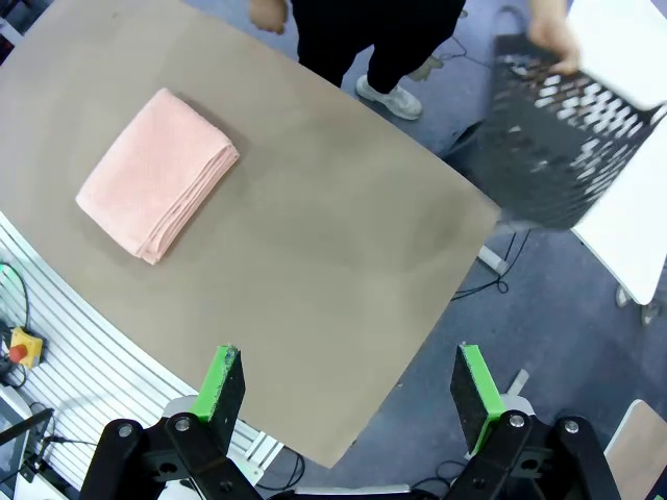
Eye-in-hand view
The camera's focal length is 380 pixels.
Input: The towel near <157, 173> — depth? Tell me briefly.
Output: Depth: 57.6 cm.
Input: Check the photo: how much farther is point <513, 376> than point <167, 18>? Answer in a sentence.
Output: Depth difference is 97.8 cm.
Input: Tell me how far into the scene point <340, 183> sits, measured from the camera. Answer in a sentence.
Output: That's 66.0 cm.
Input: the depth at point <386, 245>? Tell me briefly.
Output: 66.3 cm or so.
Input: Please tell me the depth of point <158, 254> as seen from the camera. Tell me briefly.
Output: Close to 59.5 cm.
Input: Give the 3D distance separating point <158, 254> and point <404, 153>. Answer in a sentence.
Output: The distance is about 47.5 cm.
